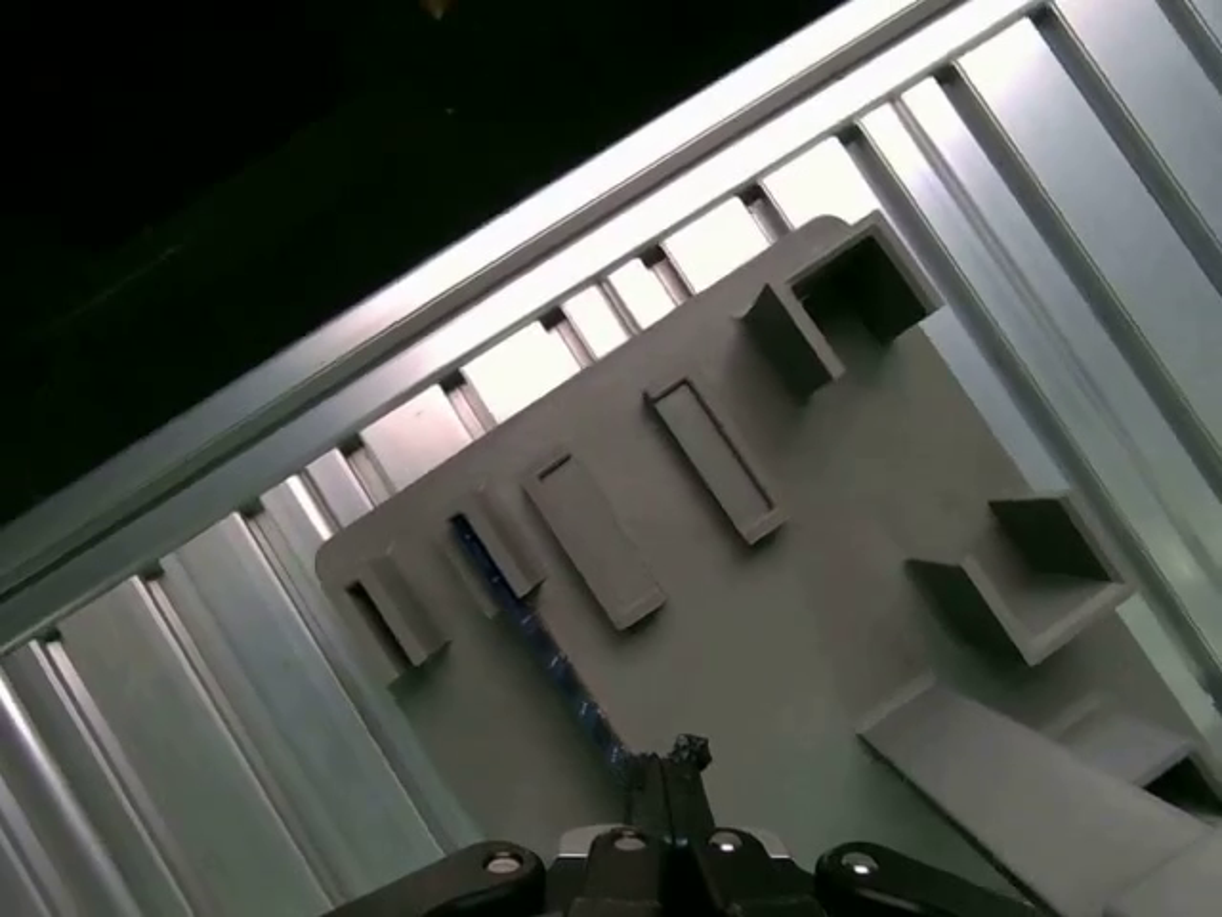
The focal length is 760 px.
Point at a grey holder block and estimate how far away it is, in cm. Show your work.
Position in the image: (566, 495)
Endpoints: (546, 462), (644, 617)
Size in pixels = sqrt((644 - 546)**2 + (617 - 462)**2) = 183 px
Real size ~ 5.6 cm
Depth = focal length * real size / size in pixels = 760 * 5.6 / 183 = 23.3 cm
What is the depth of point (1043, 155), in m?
0.25
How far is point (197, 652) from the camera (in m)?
0.25
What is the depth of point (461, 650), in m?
0.24
